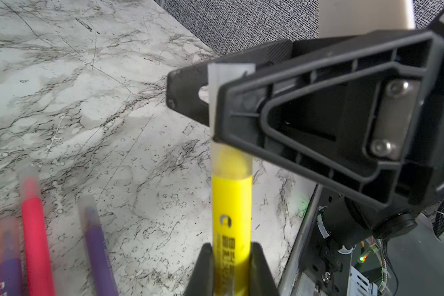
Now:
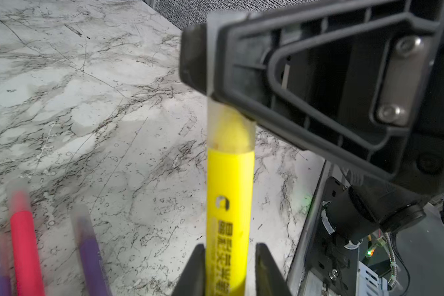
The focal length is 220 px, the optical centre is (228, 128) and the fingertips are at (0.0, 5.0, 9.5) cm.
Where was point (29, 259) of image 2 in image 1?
[39, 244]
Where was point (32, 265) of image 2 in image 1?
[42, 250]
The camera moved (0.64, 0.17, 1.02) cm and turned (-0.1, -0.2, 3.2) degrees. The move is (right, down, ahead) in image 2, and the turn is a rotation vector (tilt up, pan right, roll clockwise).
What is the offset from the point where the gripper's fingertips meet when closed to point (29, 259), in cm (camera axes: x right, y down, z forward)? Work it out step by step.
In image 1: (39, 244)
Lens distortion: small
Corrected for the turn = (39, 244) rotated by (0.1, 0.2, -3.2) degrees = (47, 253)
Parallax in x = 47 - 29 = 18 px
Pixels from centre = 47 - 228 = -181 px
Depth = (focal length * move right - pixels from centre * move ahead) / parallax = (220 * 0.64 - (-181) * 1.02) / 18 = (140.8 - (-184.62)) / 18 = 325.42 / 18 = 18.1 cm
Right of the camera: about -16.5 cm
Down from the camera: about 10.1 cm
From the fingertips = (right, down, depth) - fingertips = (-16.5, 10.1, 18.1) - (0.0, 5.0, 9.5) = (-16.5, 5.1, 8.6) cm
Would the fingertips close on that exact spot? no
